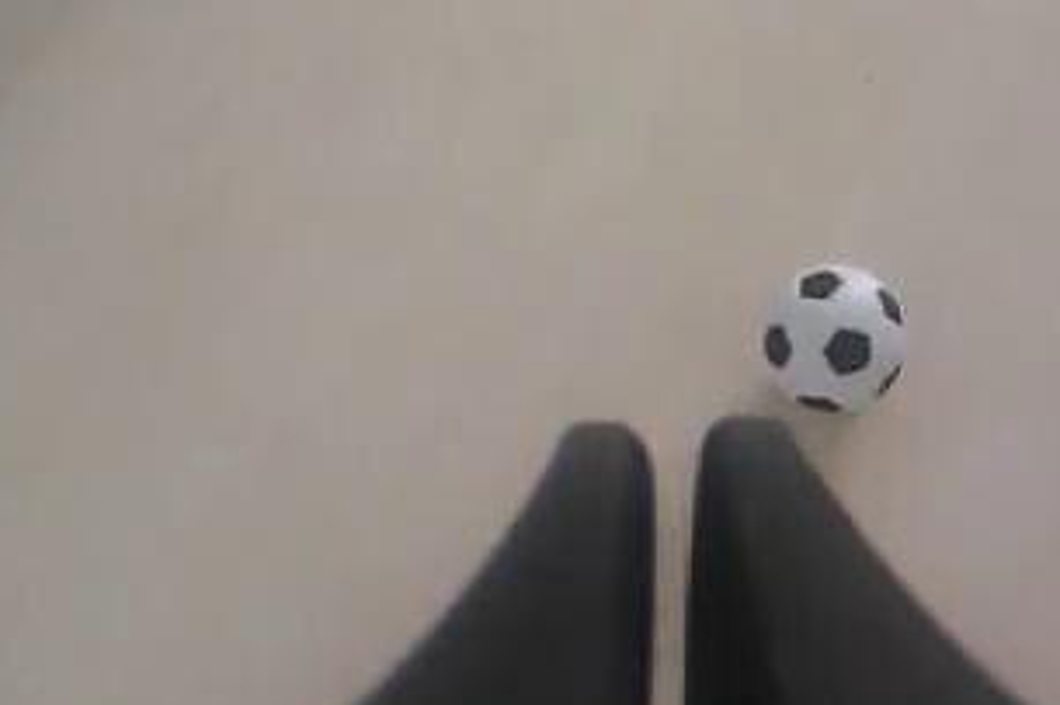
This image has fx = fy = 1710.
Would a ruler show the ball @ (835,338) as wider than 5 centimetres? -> No.
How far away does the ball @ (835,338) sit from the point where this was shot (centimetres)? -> Approx. 39.2 centimetres.
